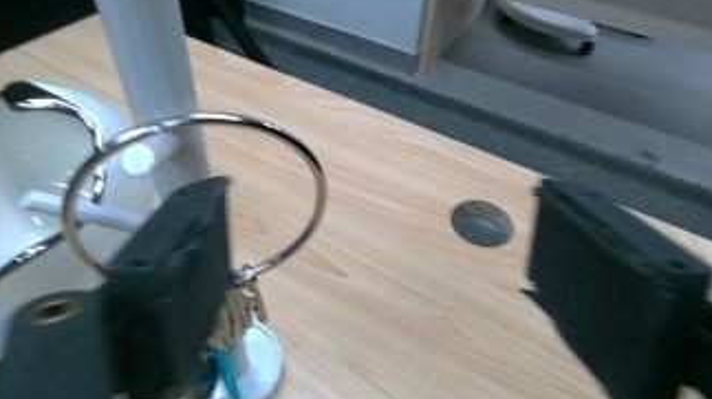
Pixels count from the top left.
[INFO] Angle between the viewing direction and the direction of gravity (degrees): 44 deg
